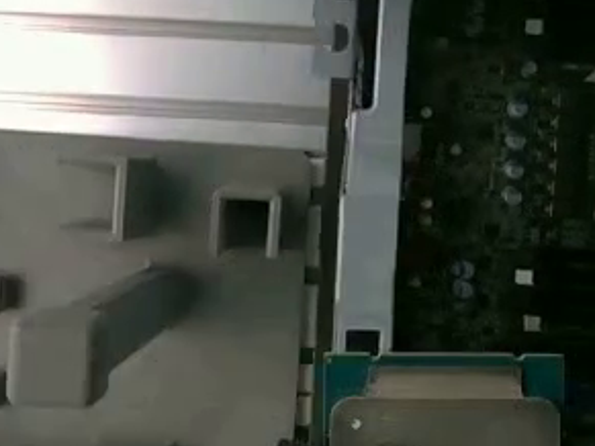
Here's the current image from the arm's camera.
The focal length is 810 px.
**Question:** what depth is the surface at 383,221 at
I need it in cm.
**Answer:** around 23cm

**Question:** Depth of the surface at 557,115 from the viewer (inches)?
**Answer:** around 15in

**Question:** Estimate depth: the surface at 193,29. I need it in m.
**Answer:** around 0.40m

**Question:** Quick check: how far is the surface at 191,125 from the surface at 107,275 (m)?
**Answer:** around 0.08m

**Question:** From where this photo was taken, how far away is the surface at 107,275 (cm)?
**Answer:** around 41cm

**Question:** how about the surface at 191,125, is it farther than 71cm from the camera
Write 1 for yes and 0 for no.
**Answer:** 0

